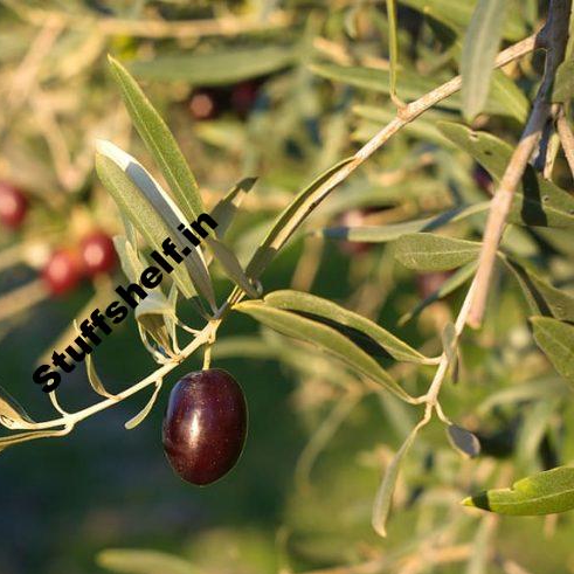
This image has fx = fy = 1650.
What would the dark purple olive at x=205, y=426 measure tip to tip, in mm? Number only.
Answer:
23
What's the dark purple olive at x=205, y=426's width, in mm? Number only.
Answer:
16
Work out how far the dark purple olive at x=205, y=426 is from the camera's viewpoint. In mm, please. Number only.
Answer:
319
